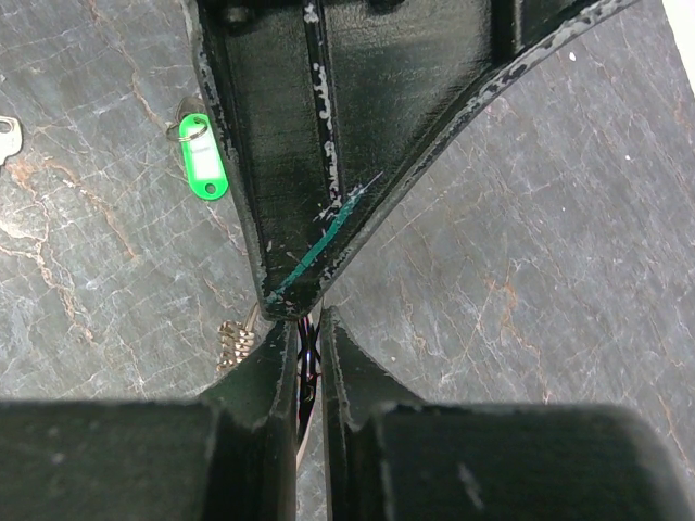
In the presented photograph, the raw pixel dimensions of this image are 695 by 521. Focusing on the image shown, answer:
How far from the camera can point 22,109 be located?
8.75 inches

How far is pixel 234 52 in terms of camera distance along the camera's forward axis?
0.094m

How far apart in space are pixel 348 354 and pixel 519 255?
0.275m

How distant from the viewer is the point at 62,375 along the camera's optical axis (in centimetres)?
21.4

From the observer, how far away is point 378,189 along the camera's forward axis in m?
0.109

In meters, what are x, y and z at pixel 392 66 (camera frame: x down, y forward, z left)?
(-0.040, 0.099, -0.009)

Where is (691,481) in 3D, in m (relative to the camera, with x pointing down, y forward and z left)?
(0.177, 0.392, -0.274)

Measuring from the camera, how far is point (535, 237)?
35.7 centimetres

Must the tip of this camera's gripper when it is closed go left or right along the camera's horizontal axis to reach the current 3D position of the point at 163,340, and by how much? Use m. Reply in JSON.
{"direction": "left", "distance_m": 0.083}

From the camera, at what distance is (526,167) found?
36.3cm

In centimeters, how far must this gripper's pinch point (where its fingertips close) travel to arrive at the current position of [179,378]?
12.4

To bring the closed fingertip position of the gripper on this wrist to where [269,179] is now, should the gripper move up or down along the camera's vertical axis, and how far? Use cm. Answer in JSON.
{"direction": "up", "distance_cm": 3.6}

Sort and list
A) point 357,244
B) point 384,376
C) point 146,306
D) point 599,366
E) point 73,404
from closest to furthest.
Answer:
point 73,404
point 384,376
point 357,244
point 146,306
point 599,366

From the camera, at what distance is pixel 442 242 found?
0.320 meters

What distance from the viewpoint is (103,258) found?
22.9 centimetres

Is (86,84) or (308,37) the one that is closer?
(308,37)

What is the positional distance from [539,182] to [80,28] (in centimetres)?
32.0

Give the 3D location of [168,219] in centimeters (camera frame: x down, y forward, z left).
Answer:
(-2.2, 24.6, 9.6)

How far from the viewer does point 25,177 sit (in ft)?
0.719

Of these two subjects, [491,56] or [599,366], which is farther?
[599,366]

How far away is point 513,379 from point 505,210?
0.120 m

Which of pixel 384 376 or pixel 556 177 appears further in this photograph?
pixel 556 177

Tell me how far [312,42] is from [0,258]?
199 millimetres

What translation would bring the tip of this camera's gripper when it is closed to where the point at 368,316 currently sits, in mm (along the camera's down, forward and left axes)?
(17, 140, -24)

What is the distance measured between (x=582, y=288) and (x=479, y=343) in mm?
109

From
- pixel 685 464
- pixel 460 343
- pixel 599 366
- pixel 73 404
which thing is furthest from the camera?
pixel 685 464

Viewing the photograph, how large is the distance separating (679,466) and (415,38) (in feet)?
1.434
